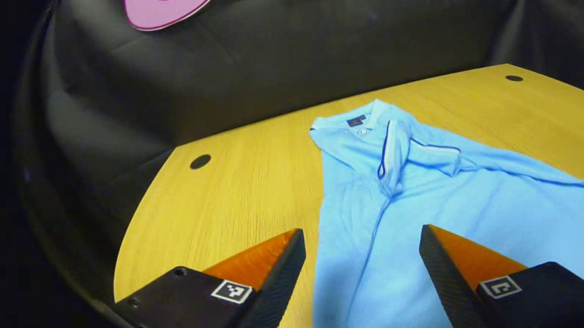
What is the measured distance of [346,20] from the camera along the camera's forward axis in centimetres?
42.3

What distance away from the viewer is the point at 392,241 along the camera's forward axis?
21.0 centimetres

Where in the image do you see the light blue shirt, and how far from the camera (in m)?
(478, 212), 0.185 m

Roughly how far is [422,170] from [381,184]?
0.07m

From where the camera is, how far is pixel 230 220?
31.8 centimetres

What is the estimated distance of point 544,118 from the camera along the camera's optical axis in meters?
0.23

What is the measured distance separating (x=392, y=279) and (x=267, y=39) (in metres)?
0.53

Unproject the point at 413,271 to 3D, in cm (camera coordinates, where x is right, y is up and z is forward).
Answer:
(10.0, -11.6, 17.4)

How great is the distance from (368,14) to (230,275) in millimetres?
572

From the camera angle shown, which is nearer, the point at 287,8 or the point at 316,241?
the point at 316,241

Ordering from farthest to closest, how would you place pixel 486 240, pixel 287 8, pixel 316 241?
pixel 287 8
pixel 316 241
pixel 486 240

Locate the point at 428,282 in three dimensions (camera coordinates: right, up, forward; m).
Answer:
(0.107, -0.124, 0.158)

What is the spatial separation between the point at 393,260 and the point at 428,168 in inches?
5.96

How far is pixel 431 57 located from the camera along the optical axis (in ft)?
1.56

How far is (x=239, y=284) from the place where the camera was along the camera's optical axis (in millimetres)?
84

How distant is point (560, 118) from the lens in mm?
202

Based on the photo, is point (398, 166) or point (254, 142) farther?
point (254, 142)

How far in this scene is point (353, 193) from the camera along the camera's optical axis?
28.7 cm
